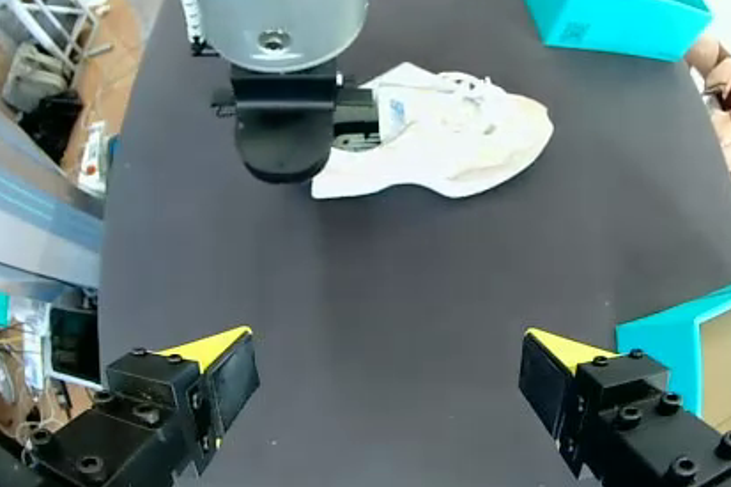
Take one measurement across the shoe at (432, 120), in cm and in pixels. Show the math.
Real size ≈ 12.3 cm
Endpoints: (432, 75), (432, 190)
Size in pixels = 190 − 75 = 115 px
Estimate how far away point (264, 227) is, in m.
0.405
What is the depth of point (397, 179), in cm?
39.6
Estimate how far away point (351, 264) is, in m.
0.393
